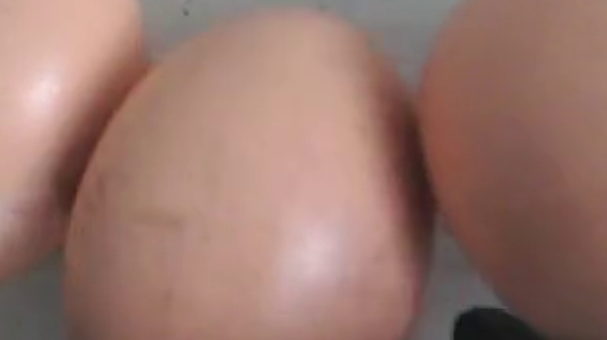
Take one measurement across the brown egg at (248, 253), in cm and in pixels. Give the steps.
Actual size: about 4.0 cm
Edges: (66, 282), (427, 225)
Apparent size = sqrt((427 - 66)^2 + (282 - 225)^2) = 365 px
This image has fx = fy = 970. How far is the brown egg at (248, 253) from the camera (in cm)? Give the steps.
Distance from the camera = focal length * actual size / apparent size = 970 * 4.0 / 365 = 10.6 cm
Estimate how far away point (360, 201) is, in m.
0.10
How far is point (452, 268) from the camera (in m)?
0.13
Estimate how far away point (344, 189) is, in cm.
10.0
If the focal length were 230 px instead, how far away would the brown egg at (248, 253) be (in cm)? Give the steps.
Distance from the camera = focal length * actual size / apparent size = 230 * 4.0 / 365 = 2.5 cm
